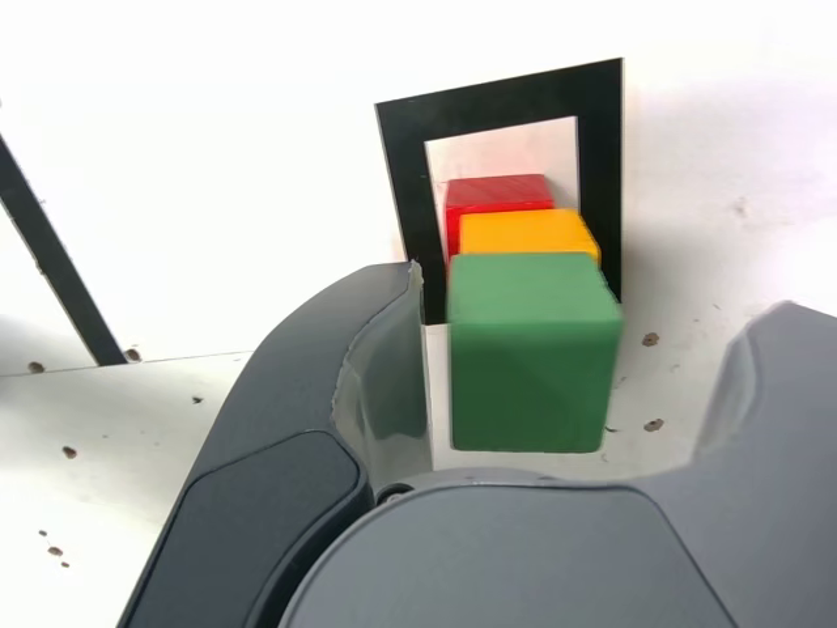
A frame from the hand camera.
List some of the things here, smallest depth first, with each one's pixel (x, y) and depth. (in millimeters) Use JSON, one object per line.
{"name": "yellow cube", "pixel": [542, 230], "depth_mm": 161}
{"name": "red cube", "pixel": [529, 191], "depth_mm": 194}

